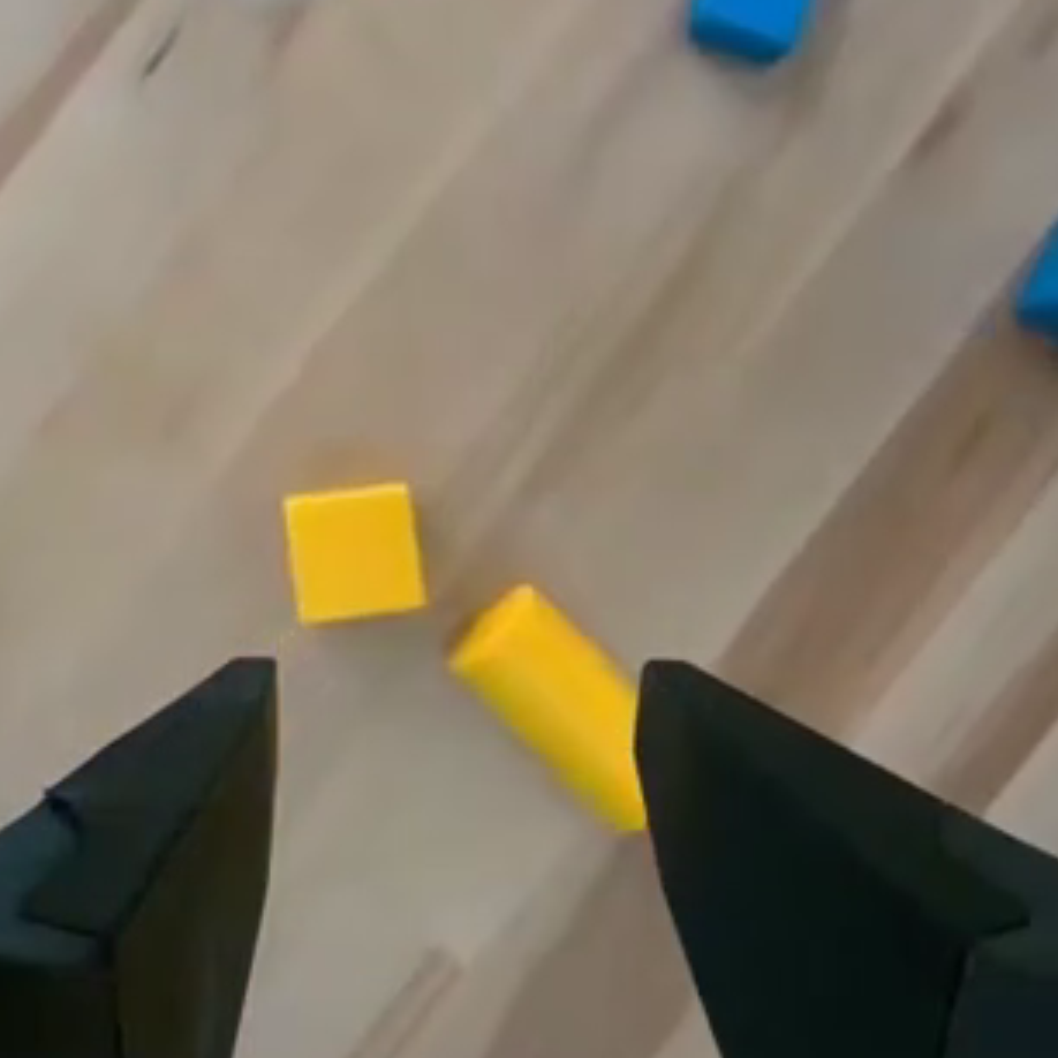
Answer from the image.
[request] To drag the yellow cube at (357, 548) away from the yellow bar, should I pull it rightward in the picture?
[reply] no
[request] To crop this photo so the yellow cube at (357, 548) stays in but the yellow bar is cut off, which side should I trim from, left or right?
[reply] right
